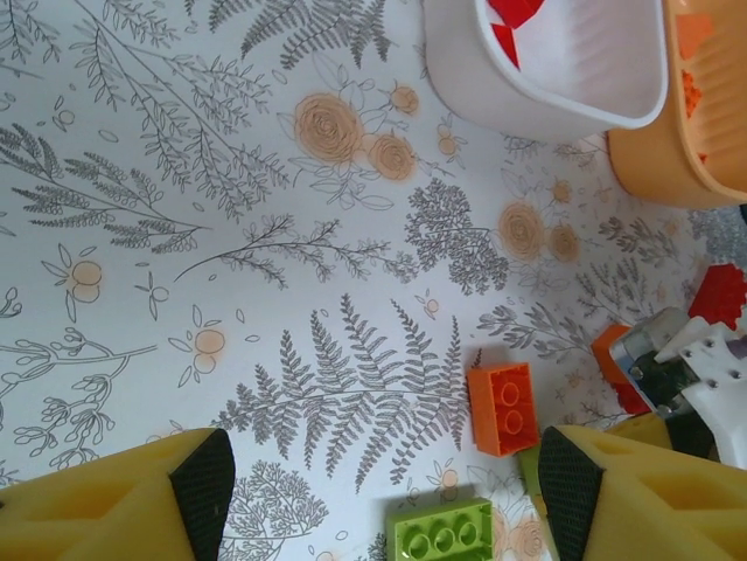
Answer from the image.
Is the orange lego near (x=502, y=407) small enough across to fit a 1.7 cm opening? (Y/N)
N
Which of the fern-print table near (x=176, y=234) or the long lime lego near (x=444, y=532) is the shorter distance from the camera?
The fern-print table is closest.
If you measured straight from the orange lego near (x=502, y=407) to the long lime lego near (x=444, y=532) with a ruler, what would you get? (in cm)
Best guess: 7.4 cm.
